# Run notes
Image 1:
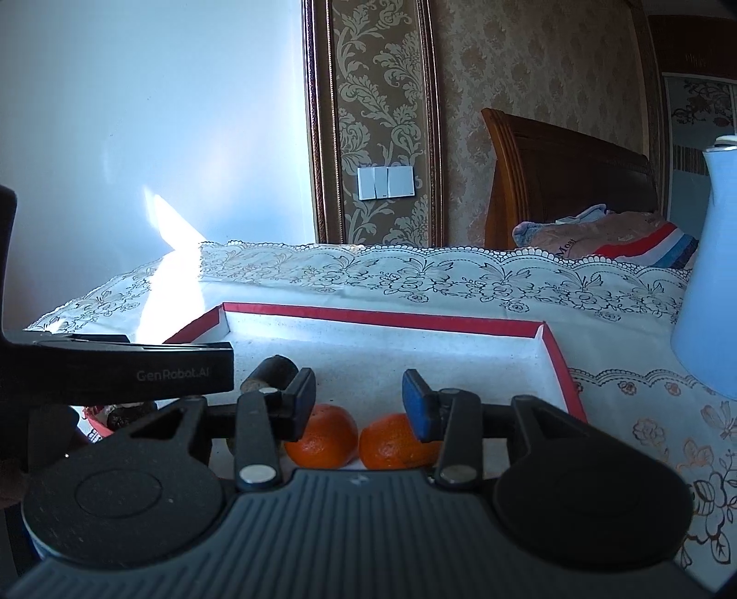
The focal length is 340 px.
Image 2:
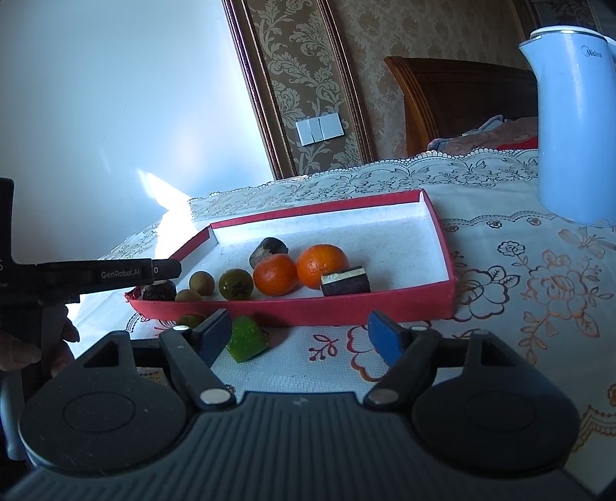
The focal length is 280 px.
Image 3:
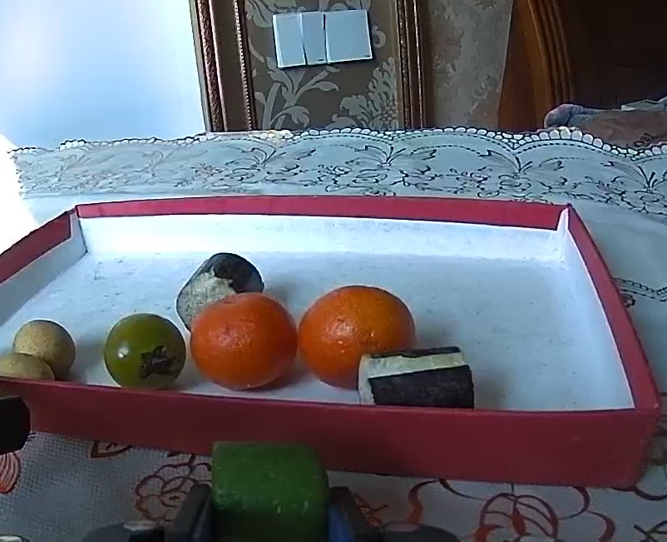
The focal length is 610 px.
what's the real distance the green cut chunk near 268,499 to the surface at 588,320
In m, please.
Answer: 0.203
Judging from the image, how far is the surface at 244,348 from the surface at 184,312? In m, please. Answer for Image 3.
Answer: 0.055
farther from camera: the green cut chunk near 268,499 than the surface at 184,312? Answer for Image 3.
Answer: No.
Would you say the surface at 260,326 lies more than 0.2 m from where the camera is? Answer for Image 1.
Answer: Yes.
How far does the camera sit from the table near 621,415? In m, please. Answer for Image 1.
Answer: 0.186
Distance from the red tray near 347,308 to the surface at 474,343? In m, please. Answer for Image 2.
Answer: 0.125
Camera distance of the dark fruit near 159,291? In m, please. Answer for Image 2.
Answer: 0.278
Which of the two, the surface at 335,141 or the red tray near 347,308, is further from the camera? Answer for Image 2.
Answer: surface at 335,141
